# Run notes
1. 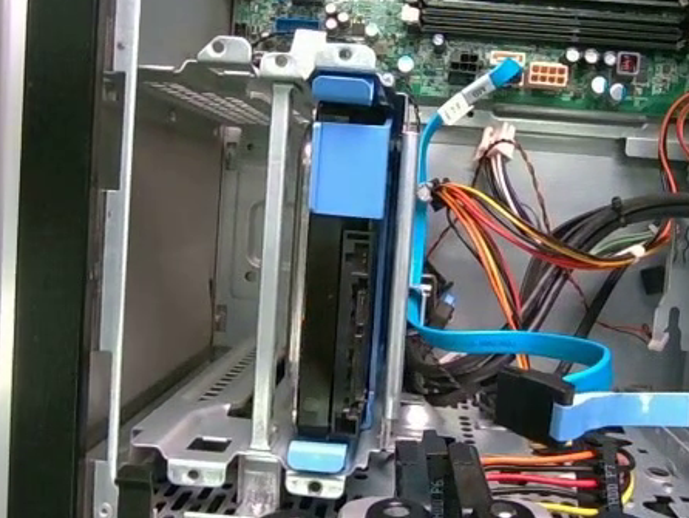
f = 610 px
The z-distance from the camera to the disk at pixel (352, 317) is seven inches.
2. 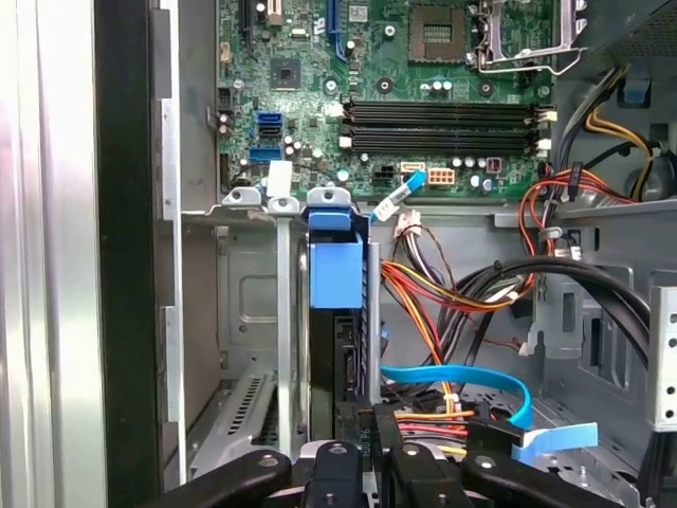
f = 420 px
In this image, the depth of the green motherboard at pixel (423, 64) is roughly twelve inches.
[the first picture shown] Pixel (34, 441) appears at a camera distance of seven inches.
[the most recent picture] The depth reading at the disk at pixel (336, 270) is seven inches.
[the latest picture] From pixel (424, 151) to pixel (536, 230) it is four inches.
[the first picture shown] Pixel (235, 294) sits thirteen inches from the camera.
